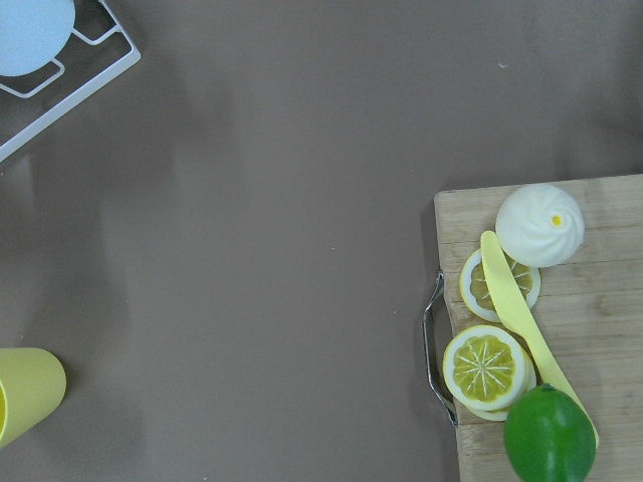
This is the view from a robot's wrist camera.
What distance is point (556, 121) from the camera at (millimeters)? 372
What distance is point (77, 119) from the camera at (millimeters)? 396
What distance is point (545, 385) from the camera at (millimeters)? 313
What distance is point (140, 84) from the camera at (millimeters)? 395
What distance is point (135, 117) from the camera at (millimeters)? 393
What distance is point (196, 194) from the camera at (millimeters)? 385
